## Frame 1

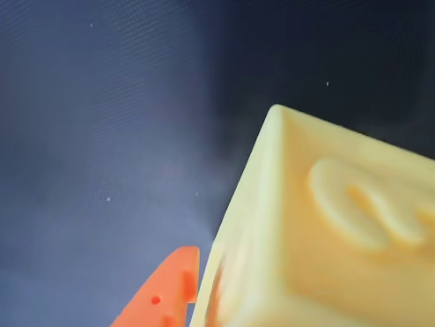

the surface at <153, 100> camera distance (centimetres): 13.2
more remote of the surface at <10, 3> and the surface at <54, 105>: surface at <54, 105>
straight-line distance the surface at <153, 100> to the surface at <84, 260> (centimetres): 12.0
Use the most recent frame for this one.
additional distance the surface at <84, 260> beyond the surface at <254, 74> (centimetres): 6.6
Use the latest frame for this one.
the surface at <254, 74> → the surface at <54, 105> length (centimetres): 9.0
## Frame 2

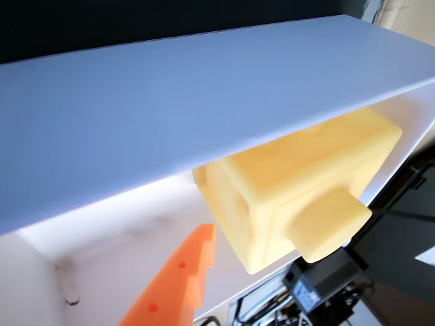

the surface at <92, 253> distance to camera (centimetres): 20.6
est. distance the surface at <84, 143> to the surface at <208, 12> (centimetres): 10.6
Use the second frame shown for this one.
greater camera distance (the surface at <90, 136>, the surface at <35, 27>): surface at <35, 27>
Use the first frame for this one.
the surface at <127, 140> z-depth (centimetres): 14.3
